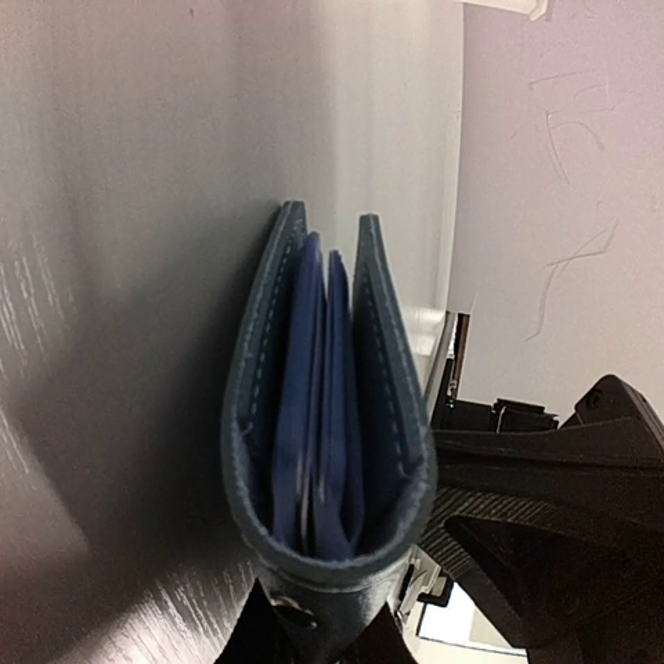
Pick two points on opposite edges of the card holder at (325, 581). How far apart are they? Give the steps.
Actual size ≈ 2.4 cm
Opposite edges: (222, 452), (423, 406)
Size in pixels = sqrt((423 - 222)^2 + (452 - 406)^2) = 206 px
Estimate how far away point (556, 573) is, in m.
0.104
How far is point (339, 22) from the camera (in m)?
0.105
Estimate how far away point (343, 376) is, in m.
0.067
